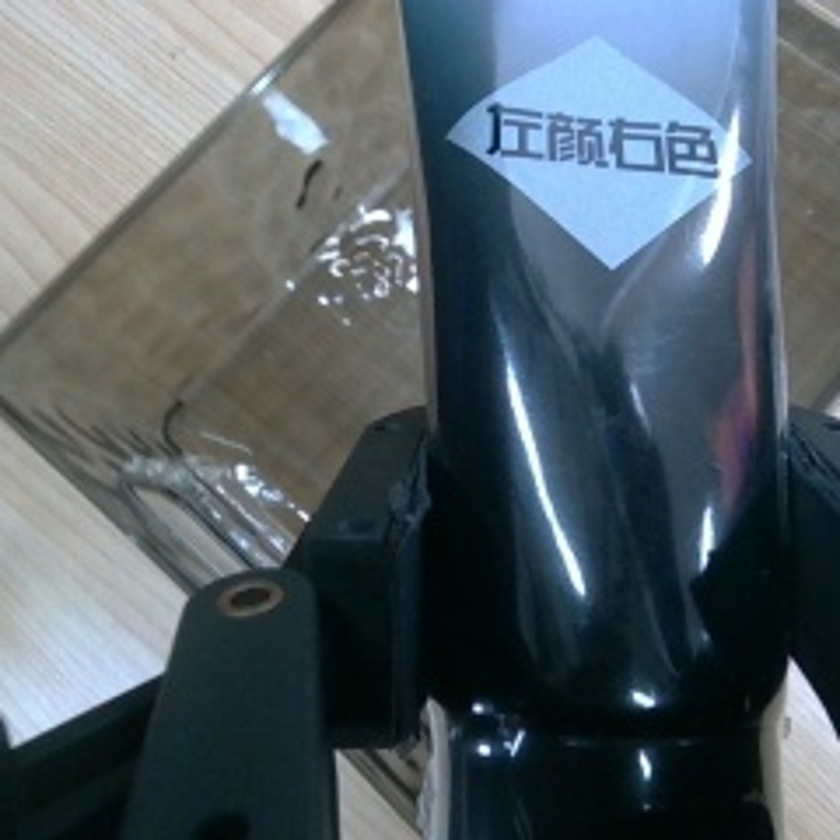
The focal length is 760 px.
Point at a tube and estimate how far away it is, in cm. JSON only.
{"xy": [596, 103], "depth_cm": 7.7}
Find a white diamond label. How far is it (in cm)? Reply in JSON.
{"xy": [617, 155], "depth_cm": 7.7}
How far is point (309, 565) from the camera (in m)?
0.07
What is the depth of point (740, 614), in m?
0.08
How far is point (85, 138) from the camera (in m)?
0.27
